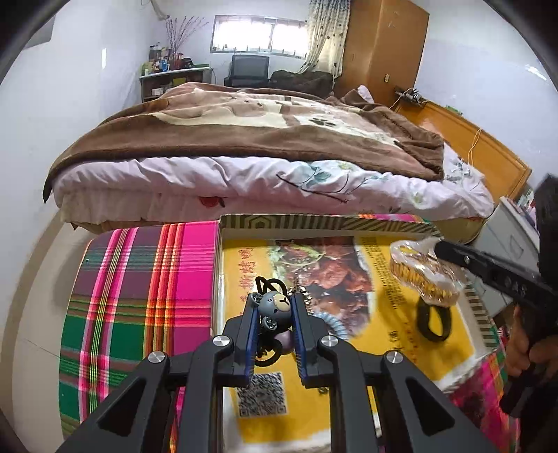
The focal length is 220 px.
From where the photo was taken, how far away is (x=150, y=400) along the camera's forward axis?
4.3 centimetres

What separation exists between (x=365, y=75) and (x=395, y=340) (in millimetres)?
2201

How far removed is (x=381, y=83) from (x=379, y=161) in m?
1.520

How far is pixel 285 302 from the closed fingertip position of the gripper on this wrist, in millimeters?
23

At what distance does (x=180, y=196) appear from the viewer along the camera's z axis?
476 mm

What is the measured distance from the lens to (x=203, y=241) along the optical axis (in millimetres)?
243

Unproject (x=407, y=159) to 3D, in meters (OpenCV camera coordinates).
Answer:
(0.582, -0.375, 0.770)

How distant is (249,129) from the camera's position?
2.103 ft

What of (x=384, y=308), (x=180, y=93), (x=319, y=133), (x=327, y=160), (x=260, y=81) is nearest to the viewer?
(x=384, y=308)

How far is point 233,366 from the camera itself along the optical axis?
0.068 metres

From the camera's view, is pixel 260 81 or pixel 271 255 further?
pixel 260 81

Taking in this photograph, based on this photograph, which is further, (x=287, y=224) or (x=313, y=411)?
(x=287, y=224)

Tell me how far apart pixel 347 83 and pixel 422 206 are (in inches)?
78.80

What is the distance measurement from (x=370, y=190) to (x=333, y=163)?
12.5cm

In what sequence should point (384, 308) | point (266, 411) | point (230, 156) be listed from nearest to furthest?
1. point (266, 411)
2. point (384, 308)
3. point (230, 156)

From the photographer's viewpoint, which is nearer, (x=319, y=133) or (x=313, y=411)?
(x=313, y=411)

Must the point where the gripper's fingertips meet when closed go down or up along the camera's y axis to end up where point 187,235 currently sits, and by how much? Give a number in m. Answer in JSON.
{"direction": "up", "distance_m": 0.044}

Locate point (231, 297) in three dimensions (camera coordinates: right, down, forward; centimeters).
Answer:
(-4.3, 5.1, 19.8)

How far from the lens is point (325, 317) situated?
7.56 inches

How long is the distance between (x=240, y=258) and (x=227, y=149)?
388mm

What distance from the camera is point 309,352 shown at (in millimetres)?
72

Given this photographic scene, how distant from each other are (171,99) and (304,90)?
5.243ft

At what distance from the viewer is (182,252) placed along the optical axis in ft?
0.747

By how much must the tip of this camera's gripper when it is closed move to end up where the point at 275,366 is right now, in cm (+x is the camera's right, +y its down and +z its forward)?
(-0.1, 6.7, 2.6)

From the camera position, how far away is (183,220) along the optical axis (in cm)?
51.6

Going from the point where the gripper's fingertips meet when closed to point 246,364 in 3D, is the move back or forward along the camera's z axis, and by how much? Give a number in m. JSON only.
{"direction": "back", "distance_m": 0.062}

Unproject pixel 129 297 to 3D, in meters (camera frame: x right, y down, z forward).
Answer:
(-0.151, 0.055, 0.178)
